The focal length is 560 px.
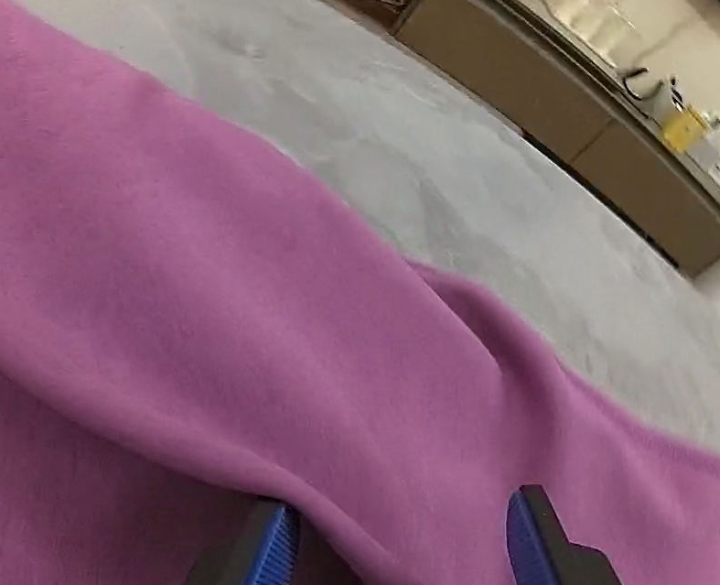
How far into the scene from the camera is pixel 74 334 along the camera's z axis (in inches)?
4.69

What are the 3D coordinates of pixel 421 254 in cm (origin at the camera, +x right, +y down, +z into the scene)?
(2.8, -1.7, 25.9)

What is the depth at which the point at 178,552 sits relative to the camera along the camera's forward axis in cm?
12.2

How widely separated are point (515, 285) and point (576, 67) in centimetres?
122.1

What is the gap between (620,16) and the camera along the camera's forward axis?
1305mm

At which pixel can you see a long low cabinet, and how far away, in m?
(499,34), 1.238 m

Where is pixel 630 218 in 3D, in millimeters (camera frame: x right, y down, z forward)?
(782, -232, 1509)

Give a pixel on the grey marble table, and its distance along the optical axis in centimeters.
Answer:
[370, 116], 32.0 centimeters

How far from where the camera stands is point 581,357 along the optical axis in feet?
0.94

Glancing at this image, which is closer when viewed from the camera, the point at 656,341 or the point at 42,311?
the point at 42,311

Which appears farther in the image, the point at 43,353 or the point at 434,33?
the point at 434,33

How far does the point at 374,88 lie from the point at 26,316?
285mm

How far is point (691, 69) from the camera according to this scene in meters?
1.45

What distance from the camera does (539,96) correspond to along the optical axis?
132.1 cm

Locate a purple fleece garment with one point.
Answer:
(60, 243)

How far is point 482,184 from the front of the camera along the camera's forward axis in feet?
1.14

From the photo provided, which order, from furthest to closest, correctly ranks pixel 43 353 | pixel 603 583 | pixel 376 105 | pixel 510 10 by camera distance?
1. pixel 510 10
2. pixel 376 105
3. pixel 43 353
4. pixel 603 583

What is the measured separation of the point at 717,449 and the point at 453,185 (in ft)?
0.86

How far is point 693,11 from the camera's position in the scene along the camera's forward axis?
1332 mm

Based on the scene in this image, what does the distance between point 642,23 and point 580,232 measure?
1.44m
